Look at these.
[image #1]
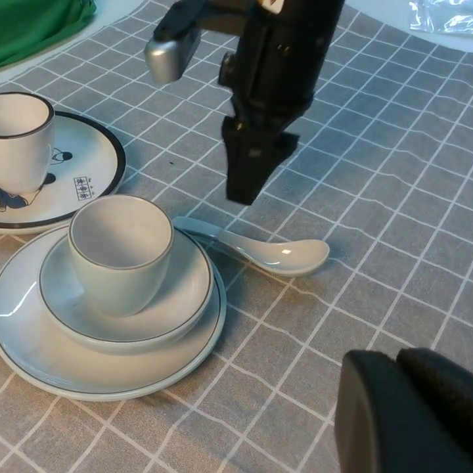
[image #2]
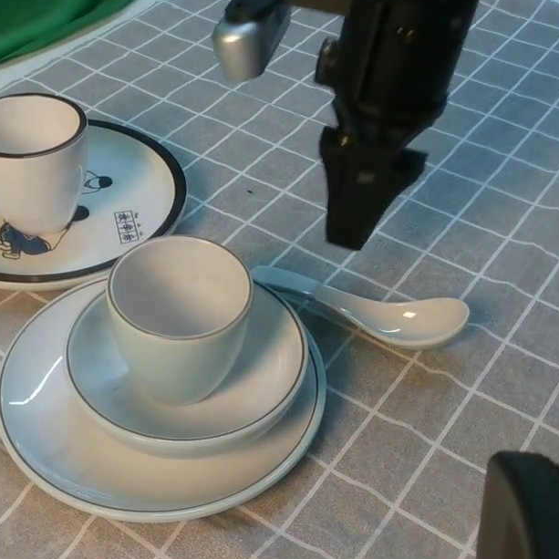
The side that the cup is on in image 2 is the left.
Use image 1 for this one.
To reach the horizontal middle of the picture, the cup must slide right.
